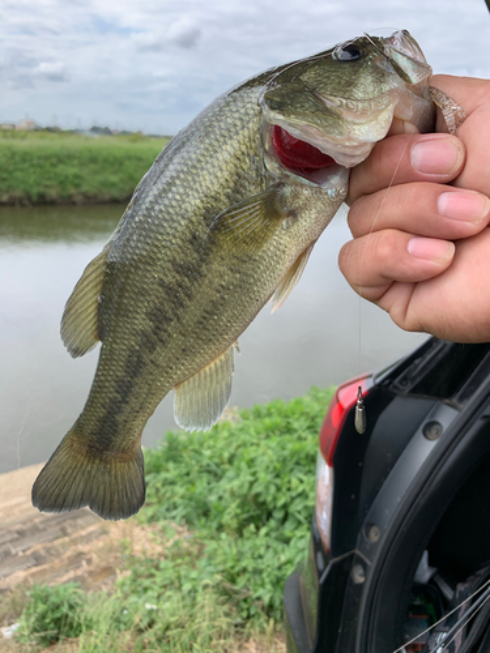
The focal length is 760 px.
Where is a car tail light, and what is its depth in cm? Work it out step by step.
Location: (328, 451)
Opposite edges: (324, 549), (345, 383)
Size in the image = √((345 − 324)² + (549 − 383)²) = 167 px
Real size ≈ 36.0 cm
Distance = focal length × real size ÷ size in the image = 760 × 36.0 ÷ 167 = 163.8 cm
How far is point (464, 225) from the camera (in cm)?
102.8
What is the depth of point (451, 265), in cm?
108.8
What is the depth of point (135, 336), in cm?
108.9
